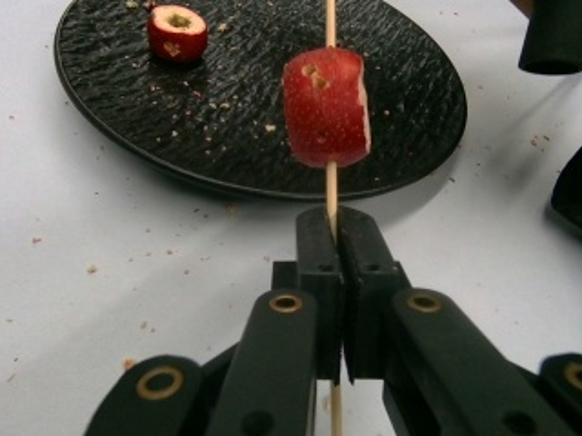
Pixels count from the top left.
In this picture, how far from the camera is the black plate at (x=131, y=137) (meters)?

Roughly 0.150 m from the viewpoint.

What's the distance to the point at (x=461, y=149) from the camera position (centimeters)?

Maybe 22.1 cm.

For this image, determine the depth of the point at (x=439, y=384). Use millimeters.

Close to 52 mm.

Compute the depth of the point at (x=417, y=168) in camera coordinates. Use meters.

Close to 0.171 m.

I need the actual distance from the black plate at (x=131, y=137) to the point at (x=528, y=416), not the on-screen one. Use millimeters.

approx 147 mm

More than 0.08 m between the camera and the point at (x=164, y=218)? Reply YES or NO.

YES.

